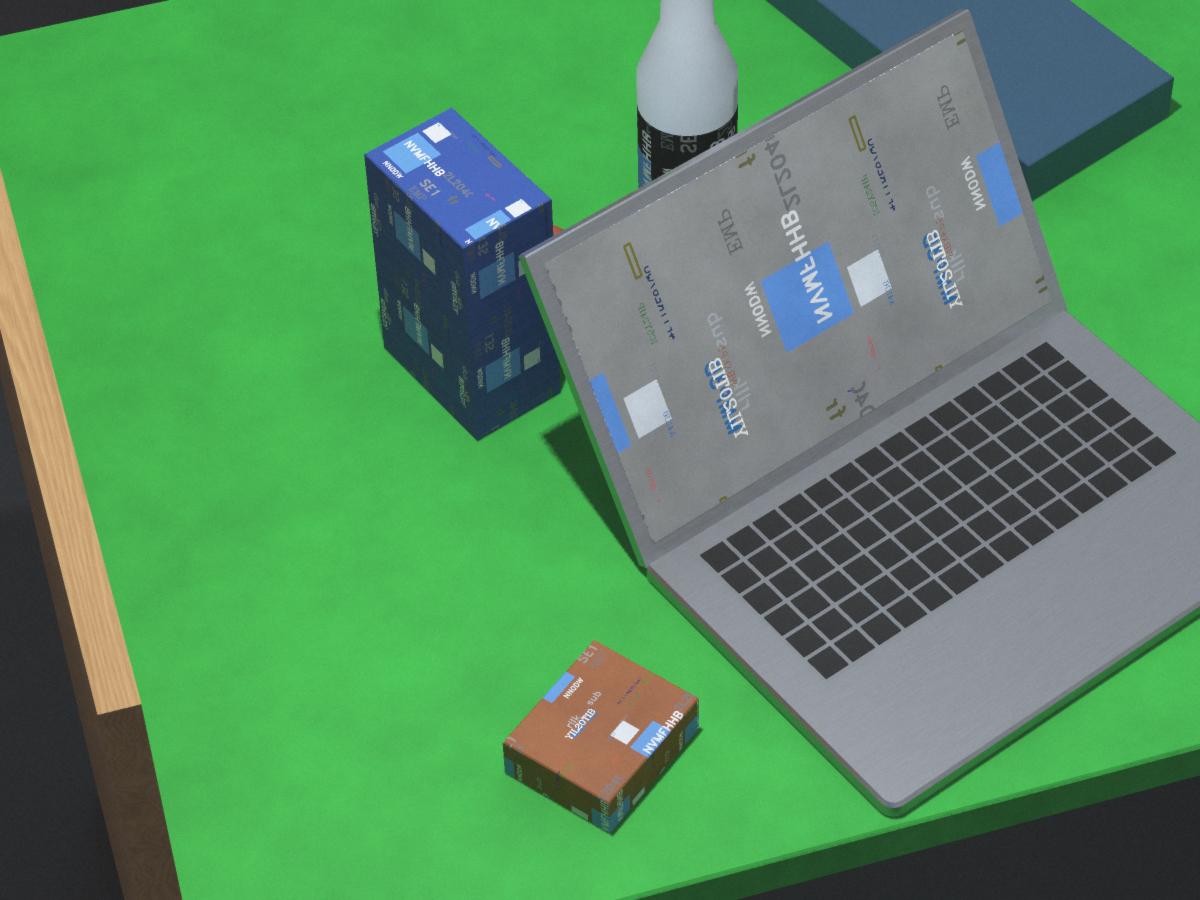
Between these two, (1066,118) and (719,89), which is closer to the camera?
(719,89)

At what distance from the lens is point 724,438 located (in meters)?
1.906

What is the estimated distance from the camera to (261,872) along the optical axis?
1.779m

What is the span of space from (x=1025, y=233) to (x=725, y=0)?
1.089 ft

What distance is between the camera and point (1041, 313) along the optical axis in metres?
2.008

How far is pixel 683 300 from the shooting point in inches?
73.94

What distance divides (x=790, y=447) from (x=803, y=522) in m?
0.047

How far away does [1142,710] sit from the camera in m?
1.836

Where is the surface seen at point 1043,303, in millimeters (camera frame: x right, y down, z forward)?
(265, -88, 2006)

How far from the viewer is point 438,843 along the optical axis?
1789 mm

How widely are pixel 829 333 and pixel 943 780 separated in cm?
28.3

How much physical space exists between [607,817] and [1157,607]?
13.23 inches

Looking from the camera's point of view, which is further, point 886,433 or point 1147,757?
point 886,433

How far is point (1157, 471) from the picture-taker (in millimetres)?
1931

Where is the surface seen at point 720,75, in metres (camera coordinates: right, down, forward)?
(0.070, -0.218, 1.954)

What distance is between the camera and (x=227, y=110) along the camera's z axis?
7.095ft

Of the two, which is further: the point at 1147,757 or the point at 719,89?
the point at 719,89
